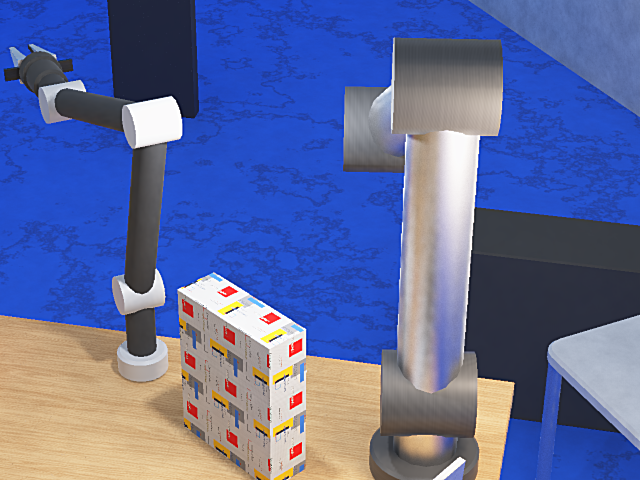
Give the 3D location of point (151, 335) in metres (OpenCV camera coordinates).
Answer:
(-0.231, 0.131, 2.066)

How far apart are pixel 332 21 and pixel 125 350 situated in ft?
10.667

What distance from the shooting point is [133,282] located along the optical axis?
6.567 feet

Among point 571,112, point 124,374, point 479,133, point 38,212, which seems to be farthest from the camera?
point 571,112

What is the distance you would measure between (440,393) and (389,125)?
0.334m

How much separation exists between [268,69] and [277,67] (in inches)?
1.28

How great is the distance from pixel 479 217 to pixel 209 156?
1305 millimetres

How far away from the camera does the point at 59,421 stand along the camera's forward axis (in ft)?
6.595

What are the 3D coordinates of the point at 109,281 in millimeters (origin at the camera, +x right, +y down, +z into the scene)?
(-529, 104, 3792)

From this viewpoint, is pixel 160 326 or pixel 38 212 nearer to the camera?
pixel 160 326

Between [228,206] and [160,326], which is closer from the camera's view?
[160,326]

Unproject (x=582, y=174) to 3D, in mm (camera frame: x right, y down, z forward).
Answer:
(745, -186, 4286)

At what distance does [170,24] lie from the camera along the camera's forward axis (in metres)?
4.410

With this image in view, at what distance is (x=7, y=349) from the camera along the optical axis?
214.8 centimetres

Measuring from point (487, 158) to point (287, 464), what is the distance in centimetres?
257.1

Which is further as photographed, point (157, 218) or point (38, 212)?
point (38, 212)

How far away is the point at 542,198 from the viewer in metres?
4.167

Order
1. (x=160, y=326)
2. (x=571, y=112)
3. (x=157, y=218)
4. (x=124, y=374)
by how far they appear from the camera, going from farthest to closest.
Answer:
(x=571, y=112), (x=160, y=326), (x=124, y=374), (x=157, y=218)

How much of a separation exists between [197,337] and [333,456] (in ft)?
0.788

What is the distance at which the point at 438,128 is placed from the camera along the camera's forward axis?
1.629 m

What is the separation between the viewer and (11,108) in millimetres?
4609

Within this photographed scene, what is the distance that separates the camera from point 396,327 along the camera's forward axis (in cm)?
363.1

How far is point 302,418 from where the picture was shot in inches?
74.13
